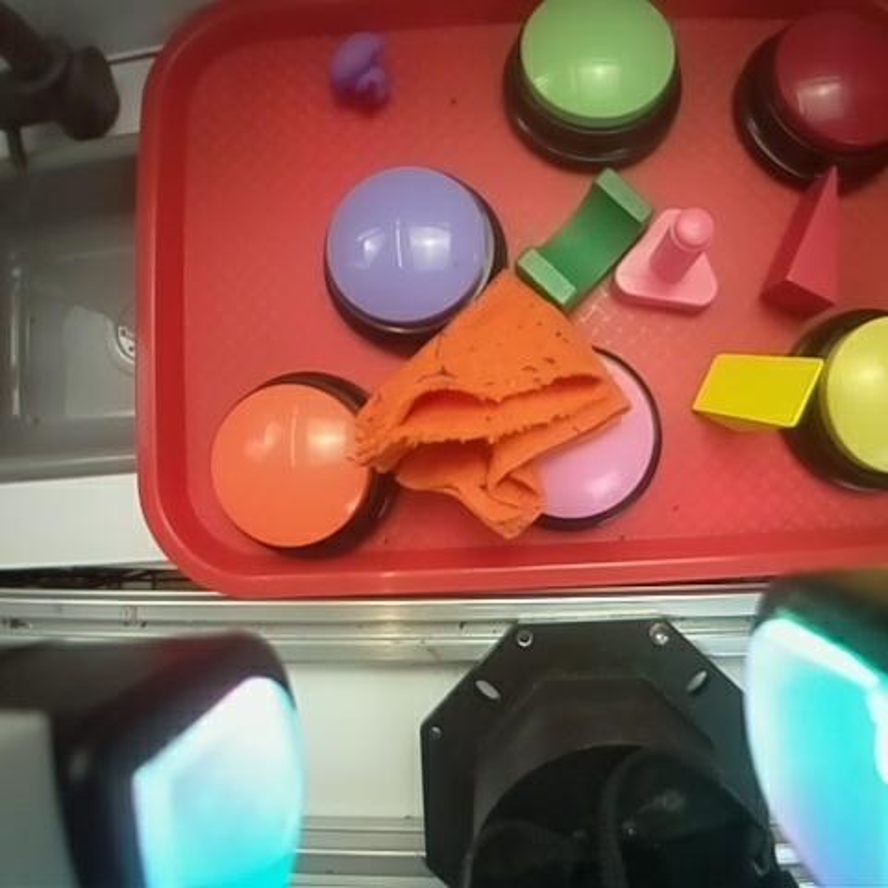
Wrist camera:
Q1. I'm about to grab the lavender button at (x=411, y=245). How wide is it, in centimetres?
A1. 7.3 centimetres.

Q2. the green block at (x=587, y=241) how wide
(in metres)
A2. 0.030 metres.

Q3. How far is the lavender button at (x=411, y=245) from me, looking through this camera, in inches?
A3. 10.5 inches.

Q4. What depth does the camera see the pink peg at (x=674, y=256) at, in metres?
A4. 0.262 metres.

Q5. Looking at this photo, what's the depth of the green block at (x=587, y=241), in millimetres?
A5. 283 millimetres.

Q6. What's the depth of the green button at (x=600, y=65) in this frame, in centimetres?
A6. 26.9 centimetres.

